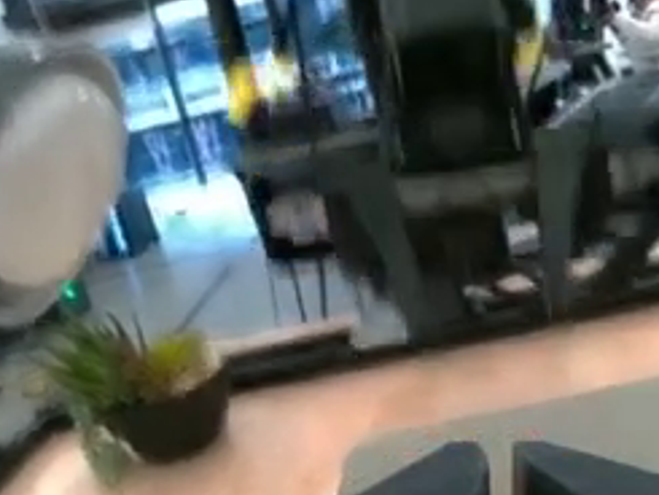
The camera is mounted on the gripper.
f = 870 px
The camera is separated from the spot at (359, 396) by 68.3 centimetres.
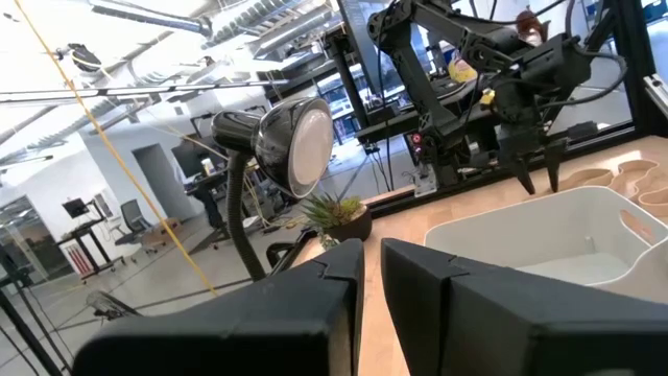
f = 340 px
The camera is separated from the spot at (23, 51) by 345.1 centimetres.
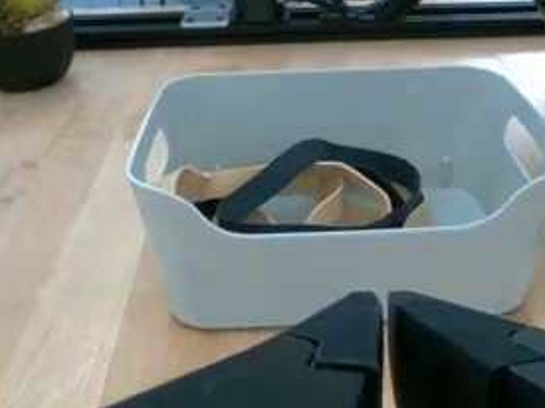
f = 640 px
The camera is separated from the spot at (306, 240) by 27.2 centimetres.
